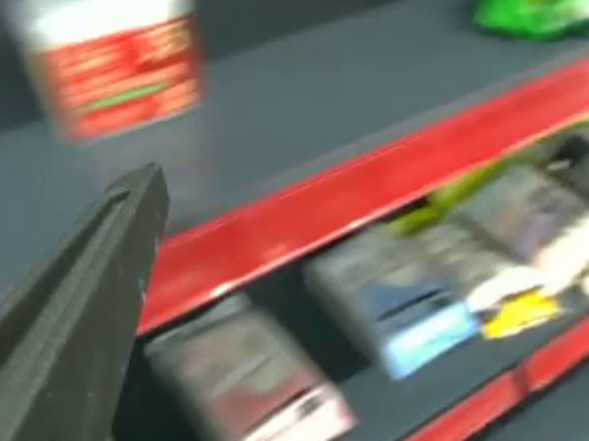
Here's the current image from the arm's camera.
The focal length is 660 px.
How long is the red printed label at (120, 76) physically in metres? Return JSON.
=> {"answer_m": 0.087}
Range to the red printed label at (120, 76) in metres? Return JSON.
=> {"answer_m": 0.382}
